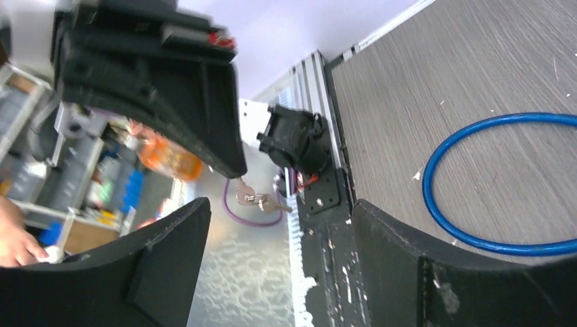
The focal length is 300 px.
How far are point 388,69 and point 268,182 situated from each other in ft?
1.068

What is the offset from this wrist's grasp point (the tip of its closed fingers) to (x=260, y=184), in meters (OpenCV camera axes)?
(-0.052, 0.021, 0.505)

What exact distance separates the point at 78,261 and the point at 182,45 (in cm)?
15.0

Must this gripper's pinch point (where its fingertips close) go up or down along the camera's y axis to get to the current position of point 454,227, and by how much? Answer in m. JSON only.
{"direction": "down", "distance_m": 0.055}

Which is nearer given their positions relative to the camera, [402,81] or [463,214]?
[463,214]

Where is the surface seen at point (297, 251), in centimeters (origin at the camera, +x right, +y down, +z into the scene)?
(2.2, 14.5, 50.8)

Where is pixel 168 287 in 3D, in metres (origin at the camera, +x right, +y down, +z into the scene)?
(-0.038, 0.039, 0.096)

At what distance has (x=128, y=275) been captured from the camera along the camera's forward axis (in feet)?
0.236

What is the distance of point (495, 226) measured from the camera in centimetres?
33.6

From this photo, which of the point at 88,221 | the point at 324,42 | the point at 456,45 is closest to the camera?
the point at 456,45

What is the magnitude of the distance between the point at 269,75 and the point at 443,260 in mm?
752

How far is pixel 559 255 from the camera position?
11.35 inches

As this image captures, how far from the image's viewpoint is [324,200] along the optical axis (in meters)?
0.506

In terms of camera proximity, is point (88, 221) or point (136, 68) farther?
point (88, 221)

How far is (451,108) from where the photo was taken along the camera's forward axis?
1.408 ft

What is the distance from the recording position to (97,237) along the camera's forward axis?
10.615 ft

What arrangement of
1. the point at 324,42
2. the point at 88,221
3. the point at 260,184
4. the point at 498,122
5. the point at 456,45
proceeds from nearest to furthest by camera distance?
the point at 498,122 → the point at 456,45 → the point at 260,184 → the point at 324,42 → the point at 88,221

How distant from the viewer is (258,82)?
786 millimetres

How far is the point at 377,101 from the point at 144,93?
44.2 cm

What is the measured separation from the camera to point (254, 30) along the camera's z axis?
0.663m

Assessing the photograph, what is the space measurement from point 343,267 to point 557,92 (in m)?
0.351

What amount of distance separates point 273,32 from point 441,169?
475 mm

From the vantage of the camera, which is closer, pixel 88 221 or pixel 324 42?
pixel 324 42

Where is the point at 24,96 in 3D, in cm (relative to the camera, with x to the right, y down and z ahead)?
(-246.9, -67.1, 276.4)

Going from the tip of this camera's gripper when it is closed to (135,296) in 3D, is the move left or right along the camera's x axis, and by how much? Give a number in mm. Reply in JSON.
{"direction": "left", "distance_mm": 35}

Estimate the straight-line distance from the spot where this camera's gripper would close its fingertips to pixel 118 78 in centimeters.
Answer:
11.3

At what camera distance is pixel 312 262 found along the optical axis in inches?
18.85
